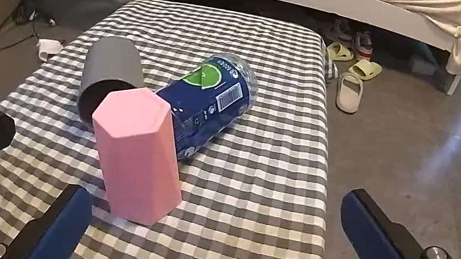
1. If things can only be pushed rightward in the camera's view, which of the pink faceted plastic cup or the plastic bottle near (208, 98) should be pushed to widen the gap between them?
the plastic bottle
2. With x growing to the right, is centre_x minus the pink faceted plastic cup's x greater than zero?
yes
